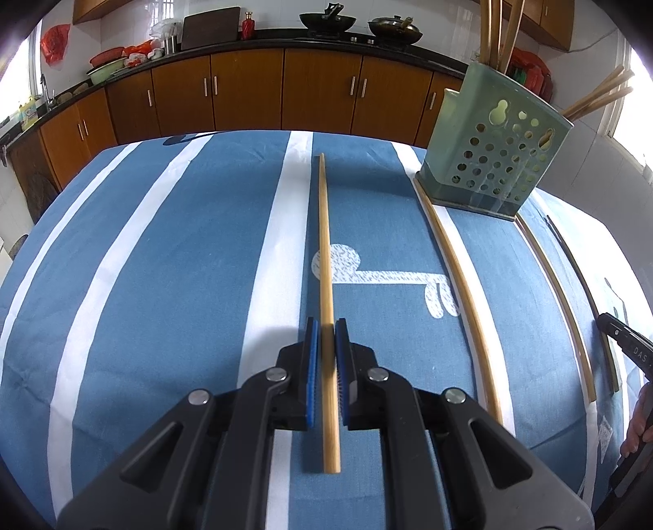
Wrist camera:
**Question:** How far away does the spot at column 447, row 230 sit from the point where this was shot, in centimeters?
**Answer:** I'd estimate 20.1 cm.

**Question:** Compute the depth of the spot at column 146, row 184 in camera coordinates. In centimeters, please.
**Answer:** Its depth is about 20.3 cm.

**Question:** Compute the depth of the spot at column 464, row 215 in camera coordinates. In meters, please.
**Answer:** The spot at column 464, row 215 sits about 0.222 m away.

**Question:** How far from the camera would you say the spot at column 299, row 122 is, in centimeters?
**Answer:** Roughly 119.5 cm from the viewpoint.

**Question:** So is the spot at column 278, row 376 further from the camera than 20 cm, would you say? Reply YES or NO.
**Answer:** NO

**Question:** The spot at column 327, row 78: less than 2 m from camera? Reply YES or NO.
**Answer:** YES

